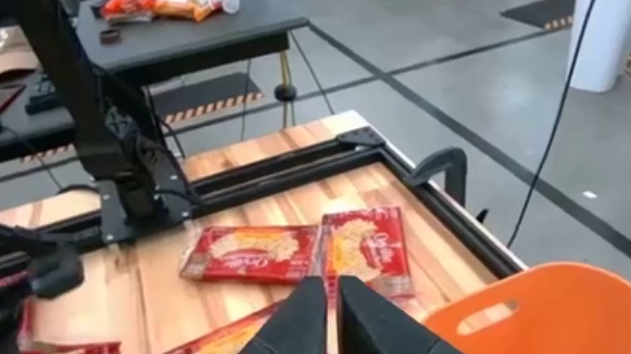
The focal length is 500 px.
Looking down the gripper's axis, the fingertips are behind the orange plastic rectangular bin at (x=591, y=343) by 25.4 centimeters.
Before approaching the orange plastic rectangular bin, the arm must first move 24.5 centimeters right and 19.7 centimeters down.
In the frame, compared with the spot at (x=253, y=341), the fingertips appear higher.
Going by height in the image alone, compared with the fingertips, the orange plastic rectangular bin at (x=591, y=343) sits lower.
